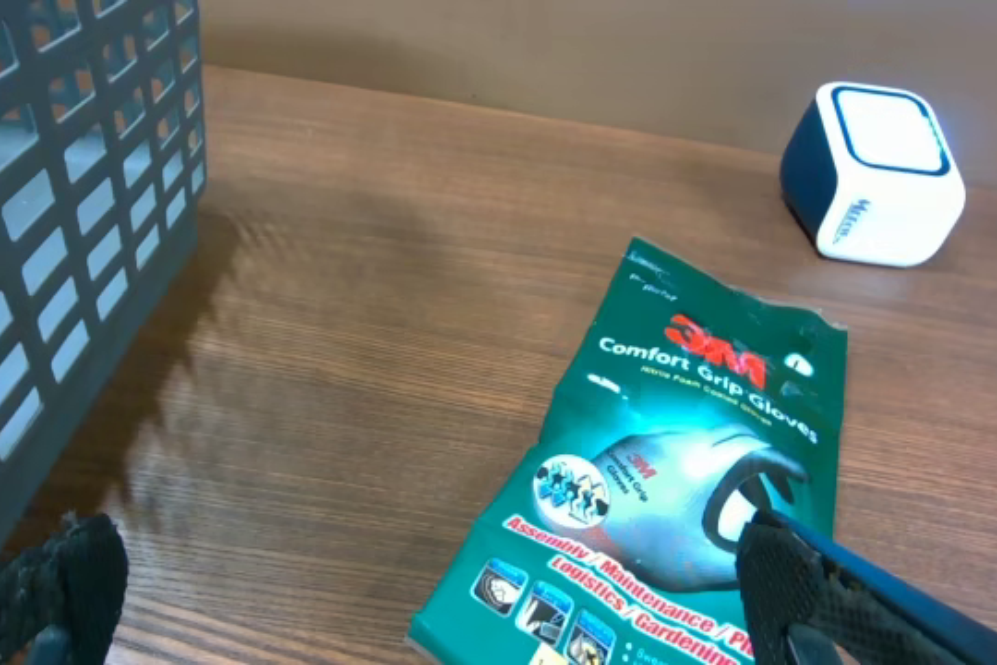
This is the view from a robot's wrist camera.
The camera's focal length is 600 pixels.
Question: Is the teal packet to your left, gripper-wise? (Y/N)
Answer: N

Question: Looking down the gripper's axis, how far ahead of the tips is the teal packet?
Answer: 15.5 cm

